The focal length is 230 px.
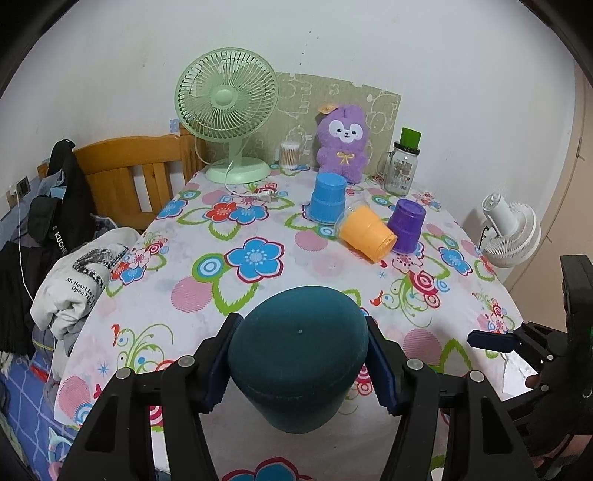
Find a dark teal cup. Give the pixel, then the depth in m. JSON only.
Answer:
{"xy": [297, 355], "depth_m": 0.082}

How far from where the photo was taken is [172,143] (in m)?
0.542

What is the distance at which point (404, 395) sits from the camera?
2.45 inches

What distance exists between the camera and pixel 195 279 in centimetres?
28.0

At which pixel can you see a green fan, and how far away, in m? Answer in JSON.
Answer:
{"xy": [230, 111], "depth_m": 0.368}

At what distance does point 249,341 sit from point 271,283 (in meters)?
0.202

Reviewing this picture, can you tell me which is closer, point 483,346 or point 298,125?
point 483,346

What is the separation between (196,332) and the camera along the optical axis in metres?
0.223

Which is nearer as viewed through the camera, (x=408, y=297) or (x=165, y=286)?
(x=165, y=286)

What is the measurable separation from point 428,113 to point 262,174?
0.556 meters

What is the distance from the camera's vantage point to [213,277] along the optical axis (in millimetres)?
286

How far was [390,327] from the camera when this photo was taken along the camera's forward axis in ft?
0.827

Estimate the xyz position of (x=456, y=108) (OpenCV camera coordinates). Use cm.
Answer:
(51.8, -49.4, 48.9)

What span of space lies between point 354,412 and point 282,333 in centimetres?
15.3

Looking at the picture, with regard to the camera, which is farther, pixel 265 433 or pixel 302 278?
pixel 302 278

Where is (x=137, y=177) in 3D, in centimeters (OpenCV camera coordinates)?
(-57.3, -28.8, 62.4)

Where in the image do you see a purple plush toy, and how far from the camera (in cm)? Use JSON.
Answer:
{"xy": [343, 144], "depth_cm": 52.4}

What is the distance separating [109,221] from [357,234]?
36.13 inches

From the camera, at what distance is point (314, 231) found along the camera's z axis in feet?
1.267

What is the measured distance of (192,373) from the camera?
0.229 feet

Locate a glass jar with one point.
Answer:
(400, 167)

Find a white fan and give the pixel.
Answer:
(512, 233)

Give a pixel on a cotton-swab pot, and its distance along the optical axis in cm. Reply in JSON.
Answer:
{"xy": [290, 155], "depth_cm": 59.4}
